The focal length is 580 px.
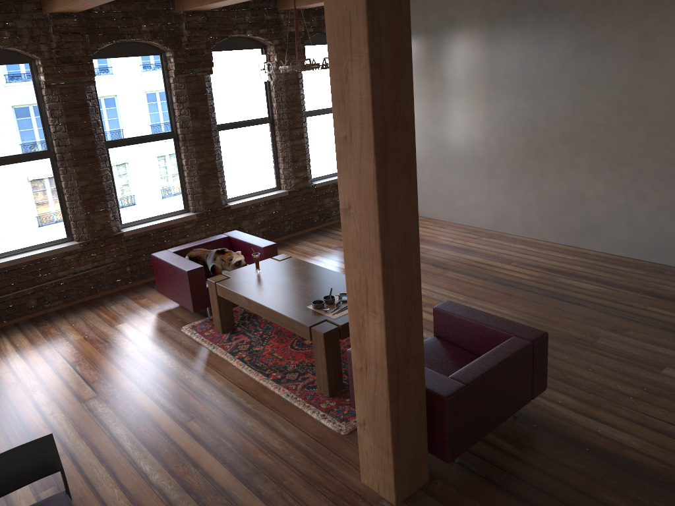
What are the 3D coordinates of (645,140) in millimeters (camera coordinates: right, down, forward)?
(3320, -922, 6304)

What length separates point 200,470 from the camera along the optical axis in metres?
3.75

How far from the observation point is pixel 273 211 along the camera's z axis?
829 centimetres

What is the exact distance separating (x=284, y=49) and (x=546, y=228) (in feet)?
13.7

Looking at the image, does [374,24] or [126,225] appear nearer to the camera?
[374,24]

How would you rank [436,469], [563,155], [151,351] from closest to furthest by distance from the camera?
[436,469]
[151,351]
[563,155]

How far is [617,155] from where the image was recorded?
21.6 ft

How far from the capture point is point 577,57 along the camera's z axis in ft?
21.8

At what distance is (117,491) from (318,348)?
161cm

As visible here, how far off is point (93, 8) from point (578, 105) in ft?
18.1

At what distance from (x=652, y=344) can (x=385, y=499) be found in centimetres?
280

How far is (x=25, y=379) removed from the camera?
5077mm

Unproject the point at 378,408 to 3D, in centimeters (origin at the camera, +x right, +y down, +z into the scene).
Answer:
(22, 101, 323)

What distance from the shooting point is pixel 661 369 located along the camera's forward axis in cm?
447

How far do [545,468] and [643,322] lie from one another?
91.2 inches

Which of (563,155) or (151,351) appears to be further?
(563,155)

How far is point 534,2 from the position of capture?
688 cm

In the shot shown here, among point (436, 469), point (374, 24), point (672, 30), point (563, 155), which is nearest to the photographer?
point (374, 24)

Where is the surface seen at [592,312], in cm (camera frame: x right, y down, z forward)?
(239, 81, 547)

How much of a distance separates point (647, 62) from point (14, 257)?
6.99 m

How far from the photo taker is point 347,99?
2.82m

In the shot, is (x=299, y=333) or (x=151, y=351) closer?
(x=299, y=333)

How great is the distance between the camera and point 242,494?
352 cm
